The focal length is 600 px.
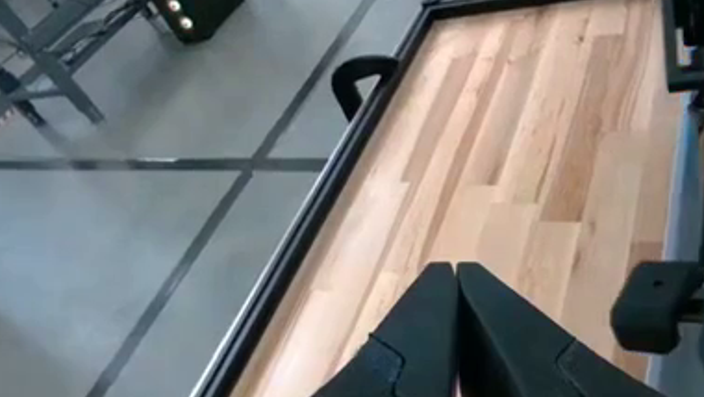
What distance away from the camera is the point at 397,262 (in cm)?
57.8

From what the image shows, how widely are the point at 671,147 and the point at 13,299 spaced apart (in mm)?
2612

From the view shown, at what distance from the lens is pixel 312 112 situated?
8.393 feet

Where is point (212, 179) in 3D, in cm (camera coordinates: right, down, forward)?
(-56.5, -8.0, 251.3)

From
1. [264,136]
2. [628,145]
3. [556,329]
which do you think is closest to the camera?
[556,329]

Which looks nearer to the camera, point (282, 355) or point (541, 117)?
point (282, 355)

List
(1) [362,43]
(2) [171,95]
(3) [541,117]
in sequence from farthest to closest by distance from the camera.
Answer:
(2) [171,95] > (1) [362,43] > (3) [541,117]

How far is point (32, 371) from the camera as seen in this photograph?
2.136 meters

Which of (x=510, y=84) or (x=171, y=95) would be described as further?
(x=171, y=95)

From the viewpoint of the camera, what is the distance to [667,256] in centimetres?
43.4

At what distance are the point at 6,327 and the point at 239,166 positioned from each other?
3.482 feet

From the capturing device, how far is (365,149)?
2.381ft

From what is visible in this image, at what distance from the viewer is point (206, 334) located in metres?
1.895

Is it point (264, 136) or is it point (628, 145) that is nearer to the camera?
point (628, 145)

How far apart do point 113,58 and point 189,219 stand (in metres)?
2.110

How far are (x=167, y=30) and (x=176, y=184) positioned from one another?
69.02 inches

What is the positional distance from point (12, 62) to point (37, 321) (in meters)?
1.924

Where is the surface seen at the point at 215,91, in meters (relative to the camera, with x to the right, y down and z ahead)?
(-0.677, -0.537, 3.080)

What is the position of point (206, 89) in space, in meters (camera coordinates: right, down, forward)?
(-0.736, -0.556, 3.138)

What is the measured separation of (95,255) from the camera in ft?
8.159

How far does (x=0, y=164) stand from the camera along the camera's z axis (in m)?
3.535

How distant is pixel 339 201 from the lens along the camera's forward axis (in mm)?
678

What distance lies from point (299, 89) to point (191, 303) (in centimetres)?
114.4
